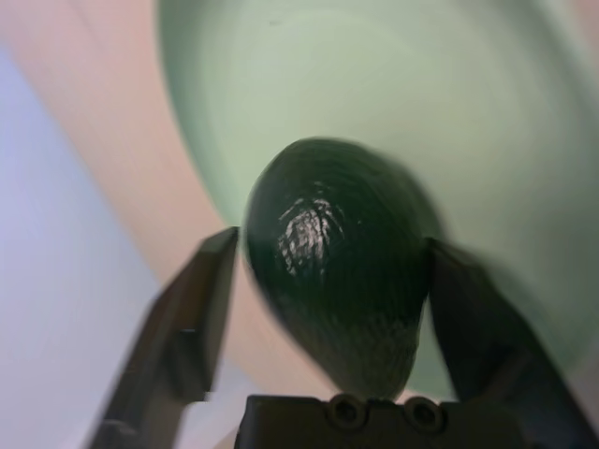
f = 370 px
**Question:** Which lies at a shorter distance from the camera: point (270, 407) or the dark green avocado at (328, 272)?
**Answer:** Point (270, 407).

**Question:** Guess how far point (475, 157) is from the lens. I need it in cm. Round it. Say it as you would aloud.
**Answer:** Ten centimetres.

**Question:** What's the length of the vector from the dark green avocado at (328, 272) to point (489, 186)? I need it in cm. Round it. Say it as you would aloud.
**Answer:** Five centimetres.

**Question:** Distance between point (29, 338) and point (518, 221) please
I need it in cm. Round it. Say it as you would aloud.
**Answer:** Fifty-five centimetres.

